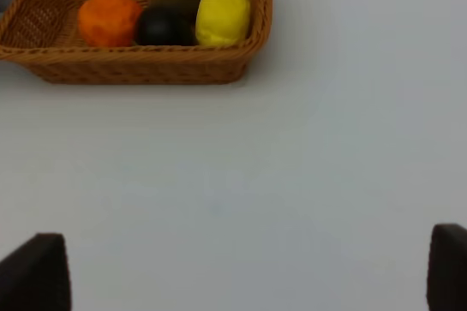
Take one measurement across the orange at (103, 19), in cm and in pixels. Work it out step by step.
Real span ~ 6.2 cm
Edges: (78, 19), (136, 19)
Apparent span = 136 - 78 = 58 px
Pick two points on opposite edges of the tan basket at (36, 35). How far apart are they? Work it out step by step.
Real span ~ 28.9 cm
Edges: (3, 17), (271, 17)
Apparent span = 271 - 3 = 268 px
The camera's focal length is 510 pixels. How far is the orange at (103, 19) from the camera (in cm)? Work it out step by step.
Distance from the camera = focal length * real span / apparent span = 510 * 6.2 / 58 = 54.5 cm
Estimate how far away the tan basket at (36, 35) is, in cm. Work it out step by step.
Distance from the camera = focal length * real span / apparent span = 510 * 28.9 / 268 = 55.0 cm
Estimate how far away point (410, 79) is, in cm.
53.4
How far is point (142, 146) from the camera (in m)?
0.508
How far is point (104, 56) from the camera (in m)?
0.503
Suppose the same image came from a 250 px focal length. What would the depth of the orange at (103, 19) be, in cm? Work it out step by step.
Distance from the camera = focal length * real span / apparent span = 250 * 6.2 / 58 = 26.7 cm
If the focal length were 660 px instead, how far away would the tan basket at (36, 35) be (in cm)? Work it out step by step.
Distance from the camera = focal length * real span / apparent span = 660 * 28.9 / 268 = 71.2 cm
